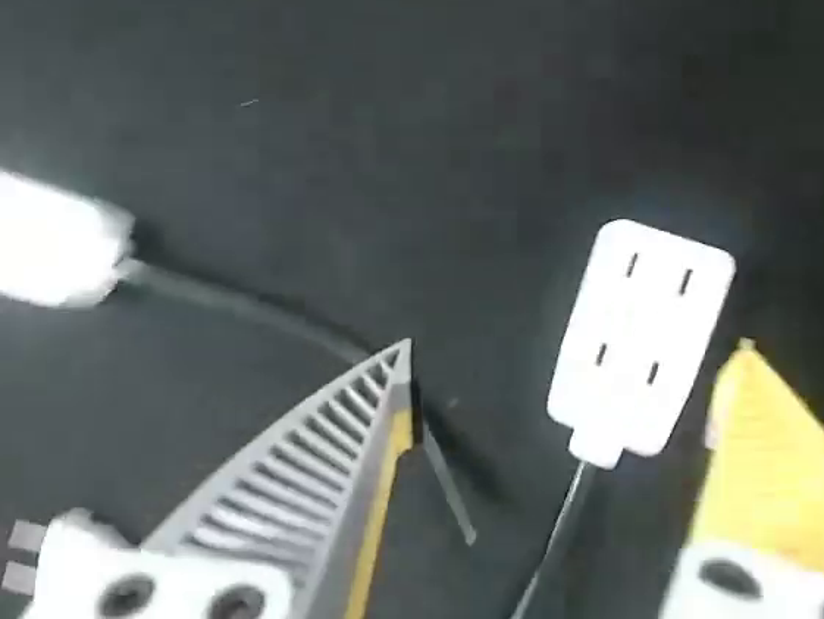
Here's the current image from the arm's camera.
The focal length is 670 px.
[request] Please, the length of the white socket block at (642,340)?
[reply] about 6 centimeters
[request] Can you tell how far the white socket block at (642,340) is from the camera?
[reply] about 17 centimeters
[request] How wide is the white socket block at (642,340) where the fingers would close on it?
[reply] about 3 centimeters
